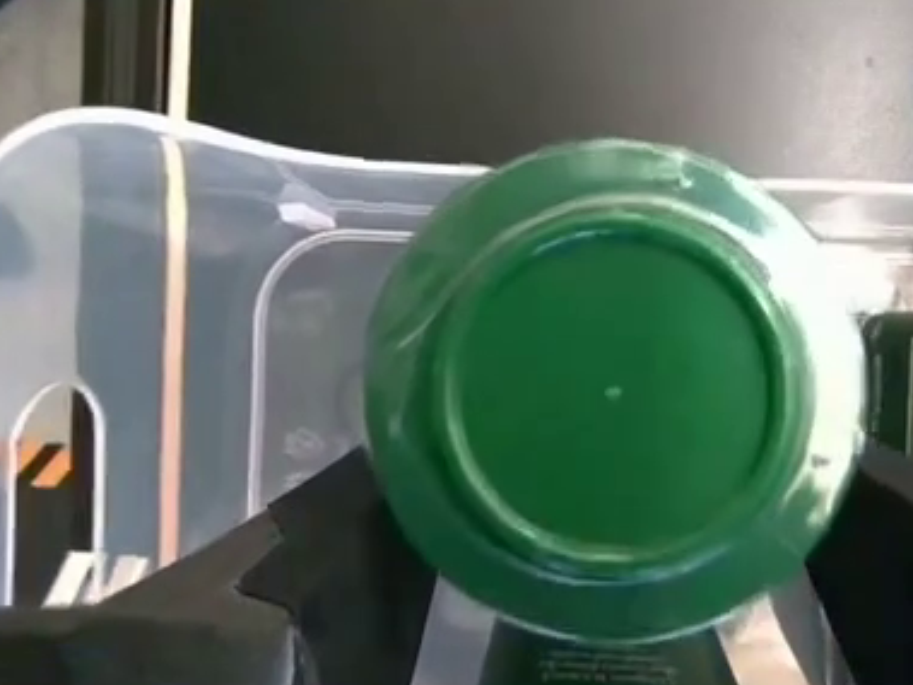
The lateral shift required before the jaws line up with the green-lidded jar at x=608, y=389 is 0.5cm to the left.
